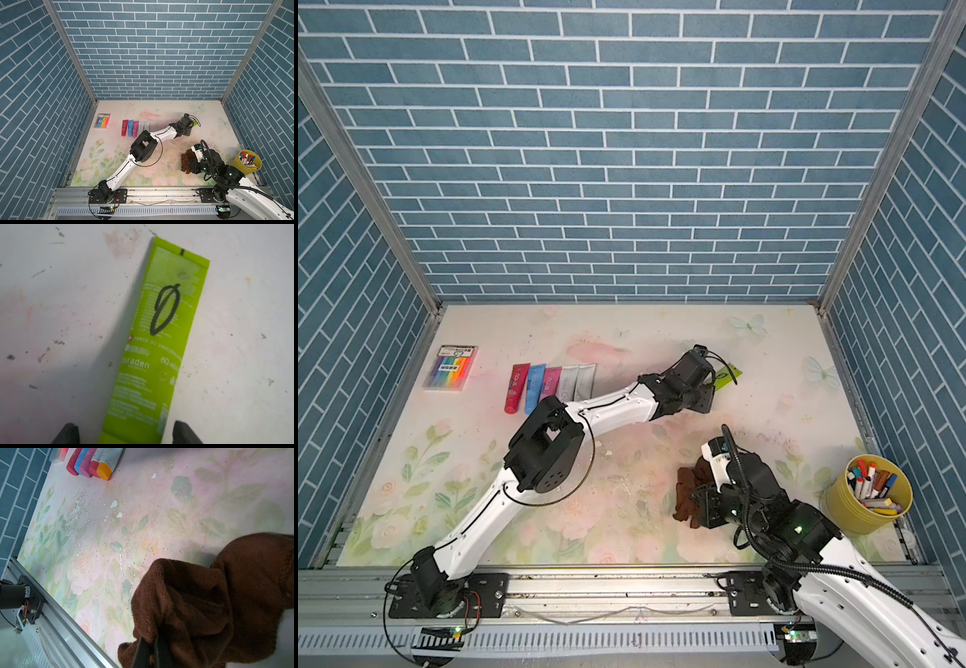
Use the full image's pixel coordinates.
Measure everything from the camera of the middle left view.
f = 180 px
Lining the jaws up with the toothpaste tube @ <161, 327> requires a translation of 0.022 m to the right and 0.032 m up.
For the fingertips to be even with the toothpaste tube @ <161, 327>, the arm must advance 0.036 m.
